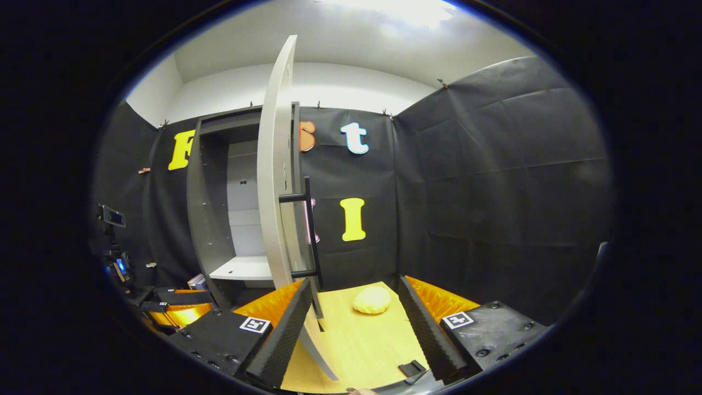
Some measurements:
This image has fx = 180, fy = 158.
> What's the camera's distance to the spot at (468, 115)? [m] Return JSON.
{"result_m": 0.672}
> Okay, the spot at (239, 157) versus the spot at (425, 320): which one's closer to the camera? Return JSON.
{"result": "spot at (425, 320)"}
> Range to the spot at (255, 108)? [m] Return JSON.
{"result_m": 0.482}
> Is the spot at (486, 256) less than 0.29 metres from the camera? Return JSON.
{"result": false}
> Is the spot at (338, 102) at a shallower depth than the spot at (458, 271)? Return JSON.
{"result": false}
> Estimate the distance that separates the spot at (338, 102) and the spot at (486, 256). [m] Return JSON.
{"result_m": 1.493}
